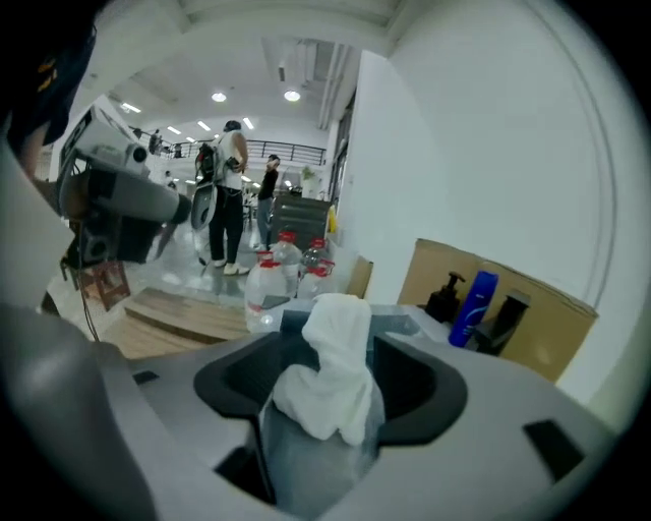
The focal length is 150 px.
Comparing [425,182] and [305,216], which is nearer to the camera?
[425,182]

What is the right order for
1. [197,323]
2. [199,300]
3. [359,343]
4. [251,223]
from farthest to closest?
[251,223], [199,300], [197,323], [359,343]

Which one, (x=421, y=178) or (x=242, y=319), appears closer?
(x=421, y=178)

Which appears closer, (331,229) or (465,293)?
(465,293)

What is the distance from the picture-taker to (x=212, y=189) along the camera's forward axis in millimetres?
1081

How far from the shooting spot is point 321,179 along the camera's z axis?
5.029m

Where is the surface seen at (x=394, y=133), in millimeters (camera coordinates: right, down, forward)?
(458, -814, 801)

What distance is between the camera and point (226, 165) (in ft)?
3.737

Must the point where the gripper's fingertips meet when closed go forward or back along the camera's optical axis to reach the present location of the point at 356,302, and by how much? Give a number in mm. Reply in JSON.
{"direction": "forward", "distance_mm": 256}

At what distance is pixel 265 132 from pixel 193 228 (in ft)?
18.853

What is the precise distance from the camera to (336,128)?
168.61 inches

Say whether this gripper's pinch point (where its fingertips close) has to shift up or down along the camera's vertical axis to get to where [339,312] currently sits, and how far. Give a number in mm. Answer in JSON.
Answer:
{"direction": "down", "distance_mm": 65}

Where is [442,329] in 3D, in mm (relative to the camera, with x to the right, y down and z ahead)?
(305, 188, 316)

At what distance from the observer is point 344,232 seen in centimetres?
174.9

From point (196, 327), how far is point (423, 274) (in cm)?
137.8

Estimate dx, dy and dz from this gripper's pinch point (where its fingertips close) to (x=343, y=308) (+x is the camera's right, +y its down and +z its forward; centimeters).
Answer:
(4.7, 6.2, 21.8)

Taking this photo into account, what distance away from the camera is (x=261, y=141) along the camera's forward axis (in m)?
4.666

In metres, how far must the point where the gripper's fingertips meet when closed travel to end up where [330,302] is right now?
0.224

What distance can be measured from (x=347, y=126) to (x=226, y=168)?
3.852m

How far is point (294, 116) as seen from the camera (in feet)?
14.914

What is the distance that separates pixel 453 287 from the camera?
340 millimetres

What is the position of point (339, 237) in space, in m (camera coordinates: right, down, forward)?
(0.183, -0.245, 1.944)

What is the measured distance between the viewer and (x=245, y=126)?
14.311 feet

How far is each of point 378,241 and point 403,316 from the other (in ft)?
2.100

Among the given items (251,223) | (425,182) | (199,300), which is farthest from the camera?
(251,223)

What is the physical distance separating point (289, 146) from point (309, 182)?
5.060 metres

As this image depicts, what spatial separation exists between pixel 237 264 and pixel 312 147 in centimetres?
554.3
